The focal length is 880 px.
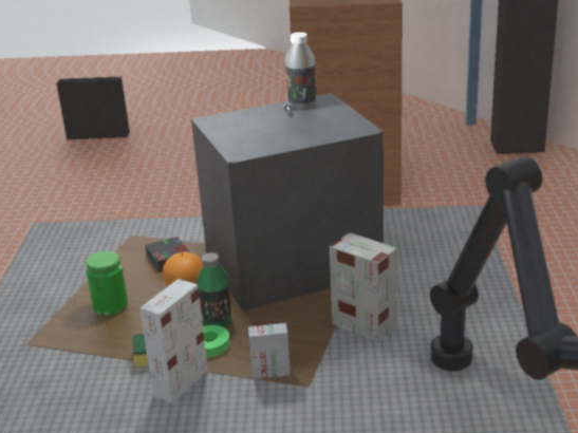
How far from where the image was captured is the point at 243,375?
1.51 meters

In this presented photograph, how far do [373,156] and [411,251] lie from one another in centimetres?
29.5

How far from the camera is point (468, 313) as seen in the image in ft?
5.37

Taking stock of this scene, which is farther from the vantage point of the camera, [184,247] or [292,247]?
[184,247]

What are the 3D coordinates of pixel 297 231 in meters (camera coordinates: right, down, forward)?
(0.016, 0.029, 1.651)

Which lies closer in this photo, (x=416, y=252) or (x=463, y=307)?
(x=463, y=307)

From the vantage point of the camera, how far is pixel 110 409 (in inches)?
57.12

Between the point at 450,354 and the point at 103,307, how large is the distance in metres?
0.66

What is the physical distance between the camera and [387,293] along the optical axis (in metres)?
1.54

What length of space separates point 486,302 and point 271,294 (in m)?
0.41

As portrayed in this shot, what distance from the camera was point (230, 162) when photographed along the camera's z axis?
154.3 cm

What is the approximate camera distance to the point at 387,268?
1.52 m

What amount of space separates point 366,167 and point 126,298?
52.4cm

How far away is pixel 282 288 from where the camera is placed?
1.69 metres

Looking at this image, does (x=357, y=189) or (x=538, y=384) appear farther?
(x=357, y=189)

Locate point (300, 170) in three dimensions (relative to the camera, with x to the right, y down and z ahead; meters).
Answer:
(0.021, -0.083, 1.598)

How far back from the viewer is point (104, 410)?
57.07 inches
